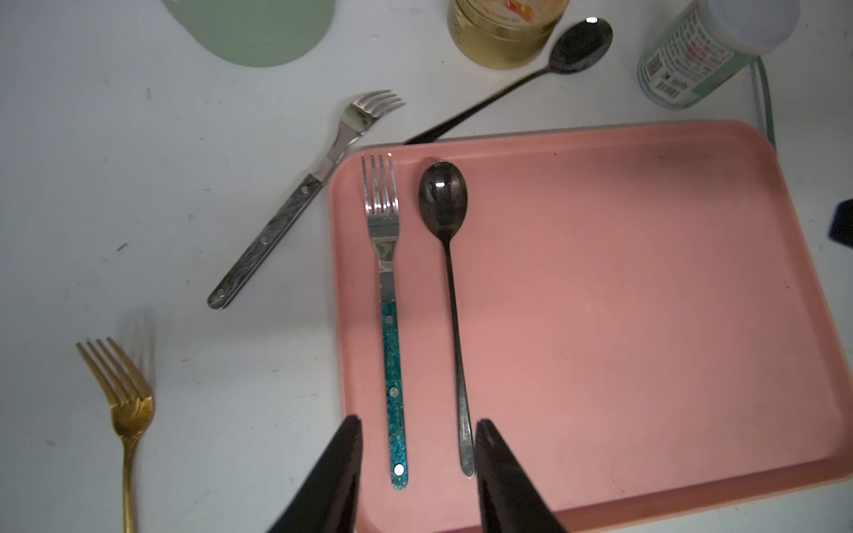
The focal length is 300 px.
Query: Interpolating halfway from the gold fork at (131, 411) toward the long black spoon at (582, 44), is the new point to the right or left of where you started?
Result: right
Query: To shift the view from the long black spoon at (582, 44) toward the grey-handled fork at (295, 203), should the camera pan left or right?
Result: left
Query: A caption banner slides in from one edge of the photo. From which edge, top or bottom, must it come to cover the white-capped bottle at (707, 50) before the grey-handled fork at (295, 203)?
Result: top
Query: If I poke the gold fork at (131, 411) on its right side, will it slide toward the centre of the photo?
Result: no
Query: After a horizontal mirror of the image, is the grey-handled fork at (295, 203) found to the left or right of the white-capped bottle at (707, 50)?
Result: right
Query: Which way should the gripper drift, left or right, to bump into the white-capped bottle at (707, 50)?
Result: right
